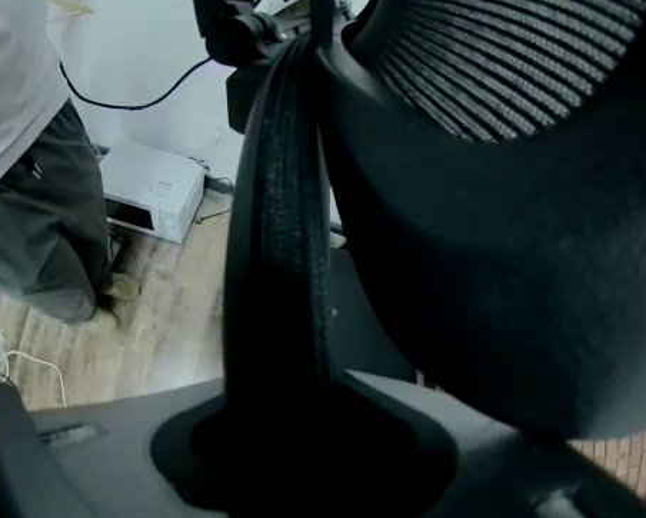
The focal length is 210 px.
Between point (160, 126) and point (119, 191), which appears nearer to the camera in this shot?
point (119, 191)

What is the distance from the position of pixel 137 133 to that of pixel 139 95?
205 mm

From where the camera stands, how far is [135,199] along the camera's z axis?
667mm

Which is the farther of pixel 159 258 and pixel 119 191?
pixel 159 258

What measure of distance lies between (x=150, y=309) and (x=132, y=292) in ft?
0.38

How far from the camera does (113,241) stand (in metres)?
0.78

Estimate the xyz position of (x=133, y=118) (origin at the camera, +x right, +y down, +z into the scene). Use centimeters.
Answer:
(-86.1, -65.7, 67.9)

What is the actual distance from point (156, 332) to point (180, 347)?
4.90 inches

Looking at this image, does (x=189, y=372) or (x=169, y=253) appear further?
(x=169, y=253)

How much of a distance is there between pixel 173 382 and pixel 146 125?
1.17 m

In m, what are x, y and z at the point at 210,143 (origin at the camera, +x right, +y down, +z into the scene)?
(-0.529, -0.554, 0.882)

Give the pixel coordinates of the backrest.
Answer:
(506, 9)

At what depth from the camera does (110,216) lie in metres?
0.76

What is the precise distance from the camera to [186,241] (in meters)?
0.98

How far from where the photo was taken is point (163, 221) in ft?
2.55

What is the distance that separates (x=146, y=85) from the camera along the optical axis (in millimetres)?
582

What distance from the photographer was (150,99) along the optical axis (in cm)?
63.7

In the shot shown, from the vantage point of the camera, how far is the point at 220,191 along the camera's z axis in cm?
114.7
